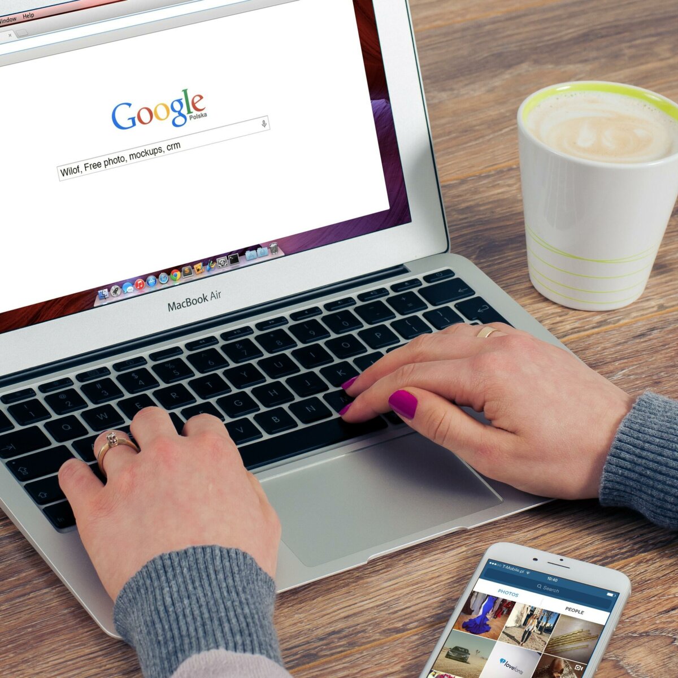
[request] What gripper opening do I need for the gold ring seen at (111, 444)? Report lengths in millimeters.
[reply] Somewhere near 18mm.
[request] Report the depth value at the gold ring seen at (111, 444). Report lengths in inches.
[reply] Close to 25.3in.
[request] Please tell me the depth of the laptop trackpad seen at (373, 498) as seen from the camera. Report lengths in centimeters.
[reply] 64.3cm.
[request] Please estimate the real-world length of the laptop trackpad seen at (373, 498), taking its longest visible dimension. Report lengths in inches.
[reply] It comes to about 3.9in.
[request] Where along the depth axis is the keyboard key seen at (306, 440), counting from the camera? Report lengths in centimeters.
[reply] Estimated at 67.1cm.
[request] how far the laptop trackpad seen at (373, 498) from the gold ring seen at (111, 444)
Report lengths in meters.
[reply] ~0.129m
